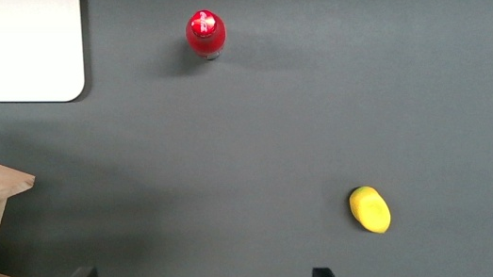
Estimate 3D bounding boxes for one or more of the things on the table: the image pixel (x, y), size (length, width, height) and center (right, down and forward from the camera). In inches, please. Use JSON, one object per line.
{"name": "red bottle", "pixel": [205, 32], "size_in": [1.8, 1.5, 7.2], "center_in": [-2.1, -5.2, 19.5]}
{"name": "yellow lemon", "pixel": [367, 205], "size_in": [2.9, 2.0, 1.9], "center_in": [8.0, 4.6, 24.3]}

